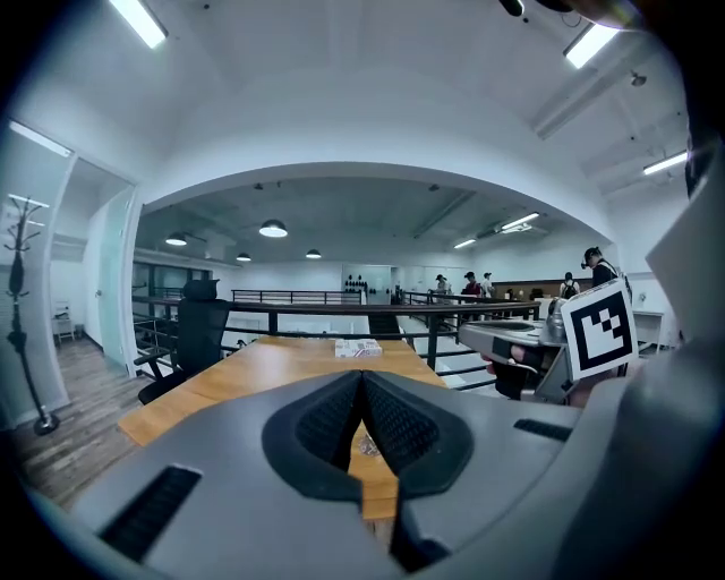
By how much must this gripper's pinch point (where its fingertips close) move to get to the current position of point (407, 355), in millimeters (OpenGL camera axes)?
(247, -346, -855)

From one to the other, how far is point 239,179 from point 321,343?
1.856 meters

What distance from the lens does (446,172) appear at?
1411 mm

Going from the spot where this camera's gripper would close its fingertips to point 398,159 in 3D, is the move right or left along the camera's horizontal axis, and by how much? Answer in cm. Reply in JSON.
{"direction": "right", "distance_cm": 30.8}

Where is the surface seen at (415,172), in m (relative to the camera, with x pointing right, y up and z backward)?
(0.499, 1.138, -1.466)

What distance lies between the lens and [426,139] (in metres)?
1.388

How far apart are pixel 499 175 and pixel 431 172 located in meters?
0.880

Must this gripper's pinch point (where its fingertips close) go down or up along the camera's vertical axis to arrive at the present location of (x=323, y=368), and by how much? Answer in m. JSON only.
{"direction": "down", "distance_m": 0.335}

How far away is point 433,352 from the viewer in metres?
1.415

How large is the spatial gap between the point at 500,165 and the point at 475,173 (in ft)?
1.608

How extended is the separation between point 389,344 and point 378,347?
174mm

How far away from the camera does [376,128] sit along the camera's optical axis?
4.471 ft

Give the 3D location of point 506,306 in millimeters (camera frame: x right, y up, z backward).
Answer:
(1427, -184, -1425)

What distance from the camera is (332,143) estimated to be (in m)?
1.340

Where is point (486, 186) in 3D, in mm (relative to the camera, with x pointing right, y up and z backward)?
(1361, 1138, -1508)

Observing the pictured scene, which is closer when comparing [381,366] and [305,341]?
[381,366]

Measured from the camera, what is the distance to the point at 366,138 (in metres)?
1.357

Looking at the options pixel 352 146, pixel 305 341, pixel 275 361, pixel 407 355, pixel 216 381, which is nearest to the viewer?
pixel 216 381

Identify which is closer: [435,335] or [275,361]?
[275,361]

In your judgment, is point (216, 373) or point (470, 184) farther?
point (470, 184)

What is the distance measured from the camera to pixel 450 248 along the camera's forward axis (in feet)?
21.259

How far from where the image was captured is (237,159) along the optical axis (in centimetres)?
129.0

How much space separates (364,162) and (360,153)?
4.41 inches

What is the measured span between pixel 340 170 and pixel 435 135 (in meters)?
1.112

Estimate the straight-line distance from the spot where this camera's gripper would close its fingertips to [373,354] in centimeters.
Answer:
90.3

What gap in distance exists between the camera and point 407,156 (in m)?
1.375

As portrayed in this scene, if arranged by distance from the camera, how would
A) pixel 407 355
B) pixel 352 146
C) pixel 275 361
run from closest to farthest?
1. pixel 275 361
2. pixel 407 355
3. pixel 352 146
